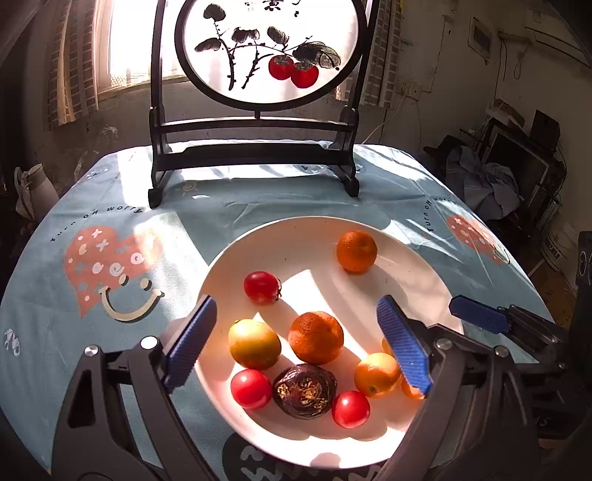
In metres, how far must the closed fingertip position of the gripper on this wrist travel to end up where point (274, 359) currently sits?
0.061

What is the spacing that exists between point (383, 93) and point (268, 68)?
70.8cm

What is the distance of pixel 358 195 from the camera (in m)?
0.403

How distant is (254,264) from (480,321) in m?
0.219

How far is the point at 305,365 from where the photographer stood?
0.145m

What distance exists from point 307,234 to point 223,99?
26.2 cm

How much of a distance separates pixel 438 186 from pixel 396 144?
2.399 ft

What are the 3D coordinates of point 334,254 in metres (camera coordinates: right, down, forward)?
(0.045, 0.022, 0.263)

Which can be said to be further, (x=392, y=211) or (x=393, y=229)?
(x=392, y=211)

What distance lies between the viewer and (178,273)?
0.729ft

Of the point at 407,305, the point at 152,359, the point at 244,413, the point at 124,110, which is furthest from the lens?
the point at 124,110

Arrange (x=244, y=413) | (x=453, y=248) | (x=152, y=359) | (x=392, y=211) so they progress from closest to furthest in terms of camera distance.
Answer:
(x=152, y=359)
(x=244, y=413)
(x=453, y=248)
(x=392, y=211)

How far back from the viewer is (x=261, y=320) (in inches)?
7.60

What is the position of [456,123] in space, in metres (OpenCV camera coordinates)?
(0.987, -0.686, 1.018)

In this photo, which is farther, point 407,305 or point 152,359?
point 407,305

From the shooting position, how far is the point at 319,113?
3.071 ft

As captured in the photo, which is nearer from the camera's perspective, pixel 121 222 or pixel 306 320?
pixel 306 320

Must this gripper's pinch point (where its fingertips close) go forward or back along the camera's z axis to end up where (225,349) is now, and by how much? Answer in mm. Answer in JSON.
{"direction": "forward", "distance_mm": 31}

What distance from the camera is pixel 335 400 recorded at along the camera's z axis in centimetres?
13.1

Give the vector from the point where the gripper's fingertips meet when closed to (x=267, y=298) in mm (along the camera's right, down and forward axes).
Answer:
(-25, 21, 64)

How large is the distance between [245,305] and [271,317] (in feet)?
0.087

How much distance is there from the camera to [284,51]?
265 millimetres

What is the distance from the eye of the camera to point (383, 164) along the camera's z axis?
51.9cm

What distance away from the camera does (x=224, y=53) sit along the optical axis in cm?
26.0

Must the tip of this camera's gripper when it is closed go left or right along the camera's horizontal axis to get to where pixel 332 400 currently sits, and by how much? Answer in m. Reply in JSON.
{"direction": "right", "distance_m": 0.026}

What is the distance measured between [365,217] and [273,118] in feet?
0.729

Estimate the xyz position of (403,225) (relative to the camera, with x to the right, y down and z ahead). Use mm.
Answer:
(168, -15, 330)
